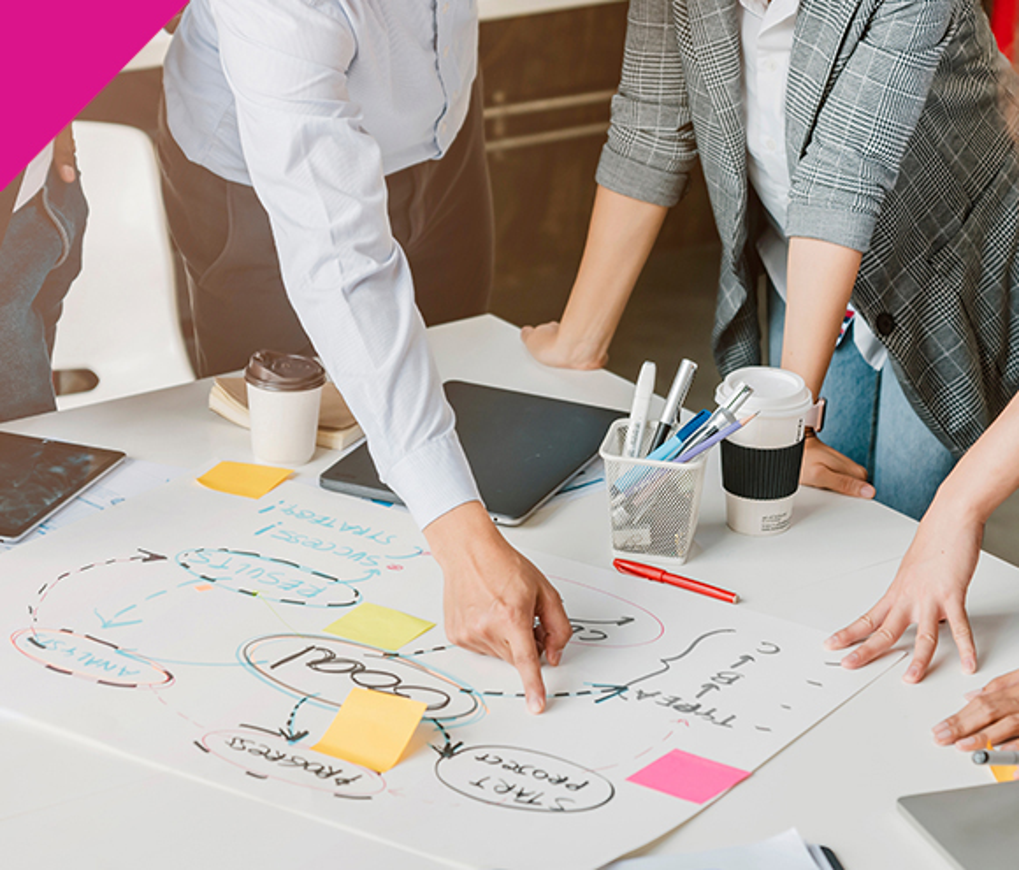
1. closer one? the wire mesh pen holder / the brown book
wire mesh pen holder
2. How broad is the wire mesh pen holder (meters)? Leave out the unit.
0.09
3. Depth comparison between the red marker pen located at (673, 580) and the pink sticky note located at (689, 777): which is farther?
red marker pen
